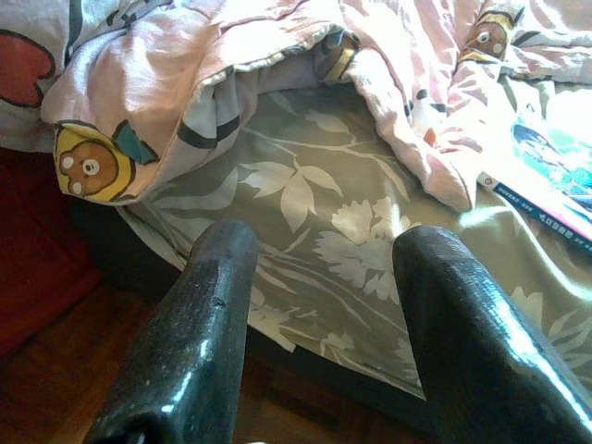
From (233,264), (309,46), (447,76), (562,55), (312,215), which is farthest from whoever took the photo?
(562,55)

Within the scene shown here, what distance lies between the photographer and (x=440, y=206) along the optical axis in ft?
1.031

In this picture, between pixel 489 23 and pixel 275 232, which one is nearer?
pixel 275 232

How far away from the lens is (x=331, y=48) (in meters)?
0.310

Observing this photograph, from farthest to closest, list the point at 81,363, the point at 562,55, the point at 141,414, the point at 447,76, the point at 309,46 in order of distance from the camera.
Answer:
1. the point at 81,363
2. the point at 562,55
3. the point at 447,76
4. the point at 309,46
5. the point at 141,414

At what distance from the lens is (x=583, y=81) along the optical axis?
0.504m

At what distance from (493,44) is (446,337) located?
448mm

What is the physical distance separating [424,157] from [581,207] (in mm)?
155

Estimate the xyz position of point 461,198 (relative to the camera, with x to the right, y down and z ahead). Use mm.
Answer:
(136, -19, 306)

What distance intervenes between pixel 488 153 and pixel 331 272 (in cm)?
18.4

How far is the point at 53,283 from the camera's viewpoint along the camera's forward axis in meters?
0.556

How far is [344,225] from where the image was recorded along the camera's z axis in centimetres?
32.0

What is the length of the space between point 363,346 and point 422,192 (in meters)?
0.188

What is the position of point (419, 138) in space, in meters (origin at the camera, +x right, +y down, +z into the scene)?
(0.110, -0.075, 0.334)

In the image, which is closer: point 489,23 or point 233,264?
point 233,264

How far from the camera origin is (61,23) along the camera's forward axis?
0.999 feet

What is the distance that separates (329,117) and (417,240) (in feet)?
0.886

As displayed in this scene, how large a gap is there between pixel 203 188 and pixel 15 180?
278 millimetres

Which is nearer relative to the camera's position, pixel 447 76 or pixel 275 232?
pixel 275 232

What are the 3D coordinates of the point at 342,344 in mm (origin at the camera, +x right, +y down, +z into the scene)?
(52, 140, 425)

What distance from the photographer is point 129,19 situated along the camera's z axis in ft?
1.124

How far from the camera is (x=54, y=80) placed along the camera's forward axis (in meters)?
0.319

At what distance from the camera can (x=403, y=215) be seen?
0.315m
